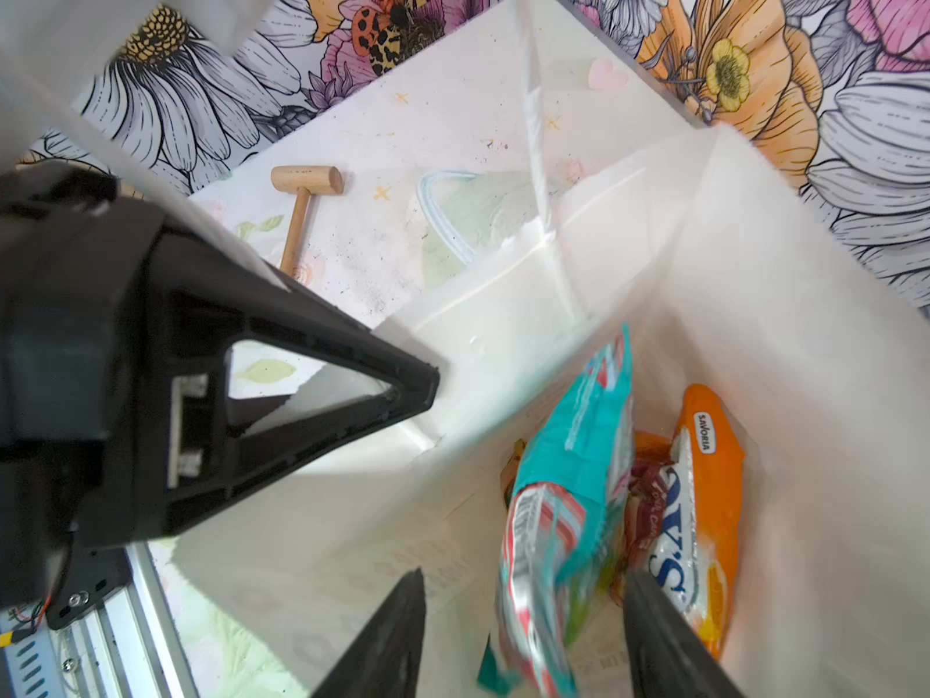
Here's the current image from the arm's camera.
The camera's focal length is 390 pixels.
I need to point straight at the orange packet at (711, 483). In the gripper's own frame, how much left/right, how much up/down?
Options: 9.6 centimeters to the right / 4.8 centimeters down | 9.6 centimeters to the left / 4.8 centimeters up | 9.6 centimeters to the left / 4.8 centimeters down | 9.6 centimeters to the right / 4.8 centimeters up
9.6 centimeters to the right / 4.8 centimeters down
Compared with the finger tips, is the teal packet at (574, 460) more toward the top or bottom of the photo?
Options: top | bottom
top
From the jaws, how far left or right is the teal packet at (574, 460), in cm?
2.0 centimeters to the right
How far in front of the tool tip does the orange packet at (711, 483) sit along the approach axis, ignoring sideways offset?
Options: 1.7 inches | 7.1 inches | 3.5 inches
3.5 inches
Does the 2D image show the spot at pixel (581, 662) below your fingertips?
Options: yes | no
yes
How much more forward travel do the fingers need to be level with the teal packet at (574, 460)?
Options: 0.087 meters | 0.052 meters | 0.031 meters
0.052 meters
